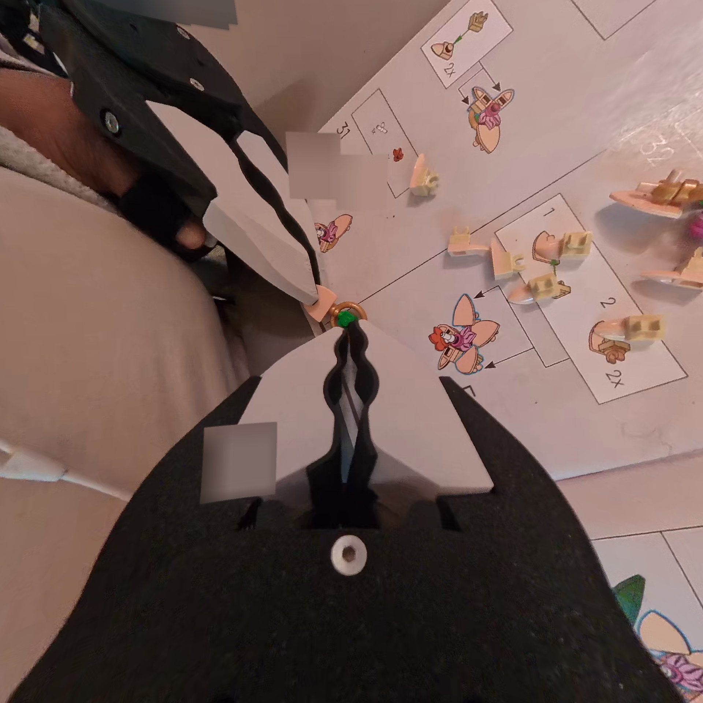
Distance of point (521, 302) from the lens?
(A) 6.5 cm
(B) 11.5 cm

(B) 11.5 cm

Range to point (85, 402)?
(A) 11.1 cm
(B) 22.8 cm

(A) 11.1 cm

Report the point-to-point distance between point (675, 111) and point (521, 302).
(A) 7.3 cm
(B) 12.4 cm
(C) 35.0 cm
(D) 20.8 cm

(A) 7.3 cm

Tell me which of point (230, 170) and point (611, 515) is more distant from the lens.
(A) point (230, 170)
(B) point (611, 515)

(A) point (230, 170)

